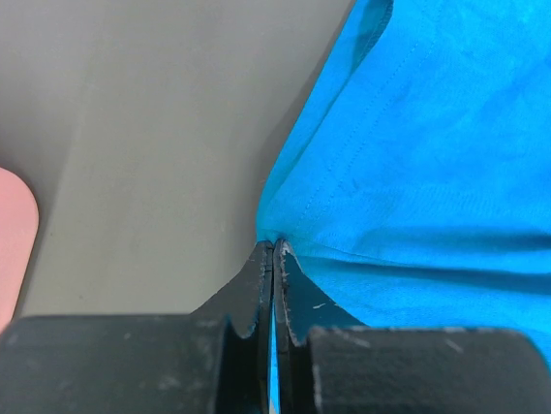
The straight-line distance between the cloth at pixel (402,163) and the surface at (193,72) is 104 millimeters.
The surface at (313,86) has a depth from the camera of 172 millimeters.
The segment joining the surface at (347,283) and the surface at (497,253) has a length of 66 millimeters.
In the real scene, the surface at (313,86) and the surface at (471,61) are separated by 66 millimeters, point to point.
